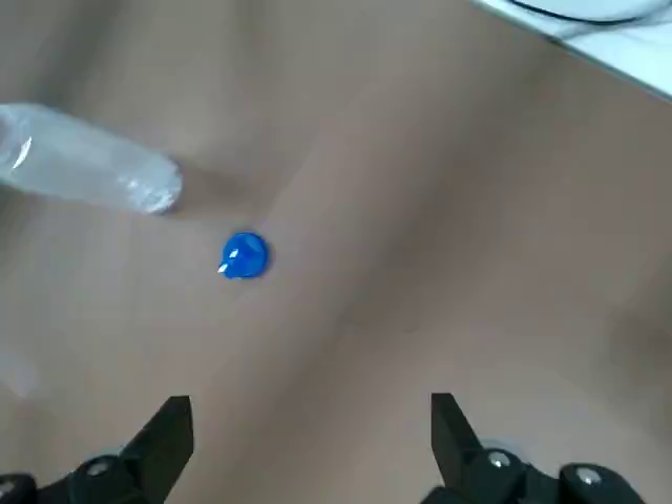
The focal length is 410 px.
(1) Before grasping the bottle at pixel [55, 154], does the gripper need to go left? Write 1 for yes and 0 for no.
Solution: 1
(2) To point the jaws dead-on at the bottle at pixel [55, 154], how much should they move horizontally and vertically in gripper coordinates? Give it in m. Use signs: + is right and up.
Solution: -0.279, 0.125
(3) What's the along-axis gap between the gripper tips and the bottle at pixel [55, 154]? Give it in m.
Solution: 0.268
